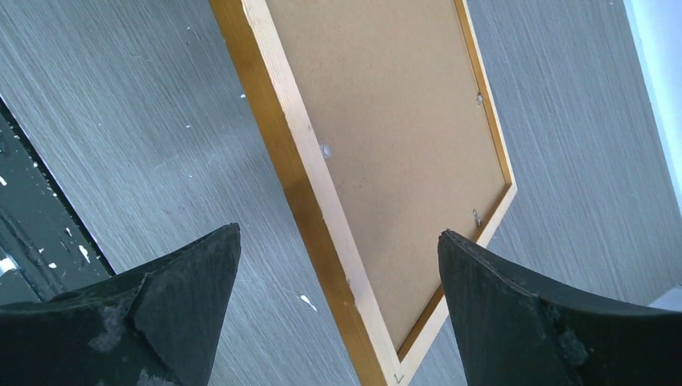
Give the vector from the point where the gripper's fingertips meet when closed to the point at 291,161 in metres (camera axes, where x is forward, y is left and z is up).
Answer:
(-0.007, 0.018, 0.030)

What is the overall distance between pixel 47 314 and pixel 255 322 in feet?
1.162

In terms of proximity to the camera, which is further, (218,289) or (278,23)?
(278,23)

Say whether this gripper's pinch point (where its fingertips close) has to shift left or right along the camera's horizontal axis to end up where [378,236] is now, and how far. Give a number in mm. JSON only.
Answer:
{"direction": "right", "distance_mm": 22}

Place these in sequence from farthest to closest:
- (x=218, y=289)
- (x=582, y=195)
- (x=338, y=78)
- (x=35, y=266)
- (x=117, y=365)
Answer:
(x=582, y=195)
(x=35, y=266)
(x=338, y=78)
(x=218, y=289)
(x=117, y=365)

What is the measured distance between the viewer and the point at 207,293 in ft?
0.377

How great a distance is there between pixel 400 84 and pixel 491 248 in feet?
1.000

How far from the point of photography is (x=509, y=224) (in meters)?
0.451

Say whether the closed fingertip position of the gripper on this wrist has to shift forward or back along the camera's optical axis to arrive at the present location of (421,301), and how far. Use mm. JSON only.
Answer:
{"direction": "forward", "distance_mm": 53}

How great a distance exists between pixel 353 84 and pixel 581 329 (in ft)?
0.512

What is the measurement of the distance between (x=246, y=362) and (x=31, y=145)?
11.79 inches

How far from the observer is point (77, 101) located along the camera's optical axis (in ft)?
1.050

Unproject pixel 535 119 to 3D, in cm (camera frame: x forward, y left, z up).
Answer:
(44.5, -24.8, 9.6)

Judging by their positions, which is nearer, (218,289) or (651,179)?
(218,289)

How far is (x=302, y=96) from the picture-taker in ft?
0.512

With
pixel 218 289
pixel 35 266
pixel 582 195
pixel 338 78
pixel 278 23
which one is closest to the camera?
pixel 218 289

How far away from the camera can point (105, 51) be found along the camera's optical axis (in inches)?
12.67

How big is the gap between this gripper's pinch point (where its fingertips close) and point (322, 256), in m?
0.012

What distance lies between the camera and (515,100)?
0.436 meters

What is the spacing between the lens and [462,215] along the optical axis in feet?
0.878

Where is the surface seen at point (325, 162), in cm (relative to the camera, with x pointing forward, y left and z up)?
(15.0, 0.8, 1.3)

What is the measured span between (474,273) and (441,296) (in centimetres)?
11.3

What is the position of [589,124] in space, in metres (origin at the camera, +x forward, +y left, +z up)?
(0.468, -0.336, 0.095)

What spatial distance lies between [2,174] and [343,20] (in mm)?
339

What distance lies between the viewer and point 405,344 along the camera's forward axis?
0.587ft

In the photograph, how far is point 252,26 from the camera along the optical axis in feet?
0.433

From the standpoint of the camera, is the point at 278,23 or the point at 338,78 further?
the point at 338,78
